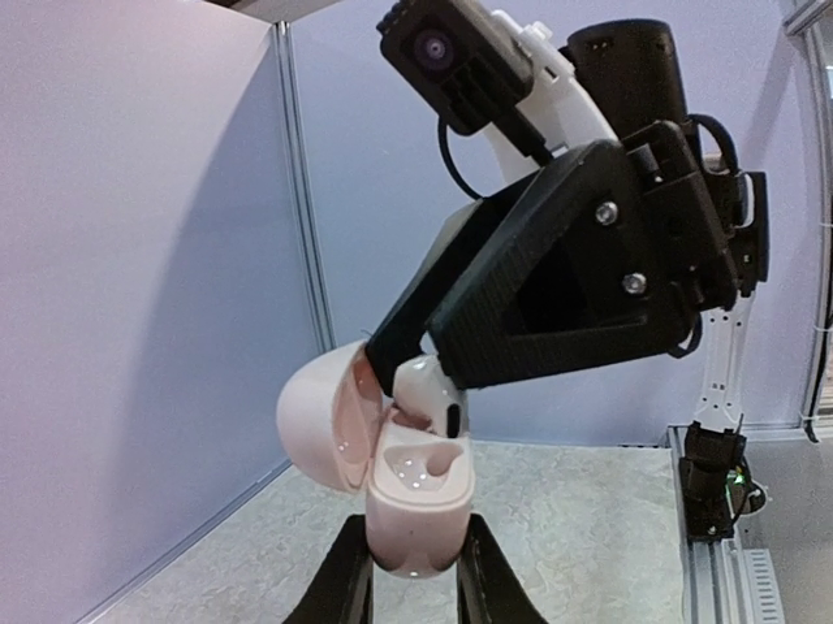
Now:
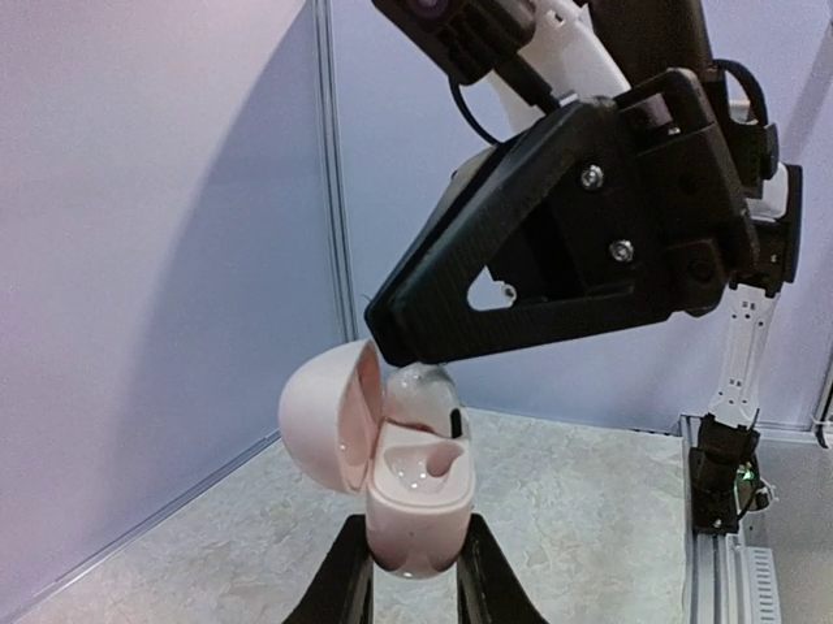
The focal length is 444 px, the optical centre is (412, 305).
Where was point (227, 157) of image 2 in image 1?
[199, 208]
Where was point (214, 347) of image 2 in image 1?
[199, 397]
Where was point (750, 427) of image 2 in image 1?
[736, 430]
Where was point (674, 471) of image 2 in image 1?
[665, 482]
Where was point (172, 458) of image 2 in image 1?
[166, 508]
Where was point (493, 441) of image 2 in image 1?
[483, 470]
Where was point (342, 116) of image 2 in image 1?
[311, 159]
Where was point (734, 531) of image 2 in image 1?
[730, 535]
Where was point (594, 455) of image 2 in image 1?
[583, 475]
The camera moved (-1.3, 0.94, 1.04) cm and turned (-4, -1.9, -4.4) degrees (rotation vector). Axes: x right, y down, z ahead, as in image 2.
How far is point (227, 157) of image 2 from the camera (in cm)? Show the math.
Match in image 1: (199, 208)
Lens distortion: too large to triangulate
Depth ≈ 68.4 cm
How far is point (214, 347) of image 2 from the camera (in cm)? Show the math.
Match in image 1: (199, 397)
Lens distortion: too large to triangulate
Depth ≈ 69.7 cm
